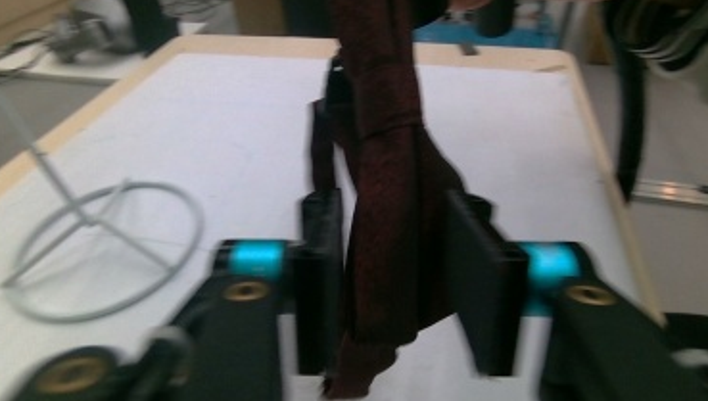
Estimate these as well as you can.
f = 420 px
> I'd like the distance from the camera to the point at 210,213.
Estimated at 33.4 centimeters.
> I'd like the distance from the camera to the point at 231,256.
Estimated at 8.1 centimeters.
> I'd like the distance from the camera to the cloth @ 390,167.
Estimated at 9.1 centimeters.
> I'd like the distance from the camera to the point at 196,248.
Estimated at 30.7 centimeters.
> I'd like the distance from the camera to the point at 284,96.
Estimated at 46.4 centimeters.
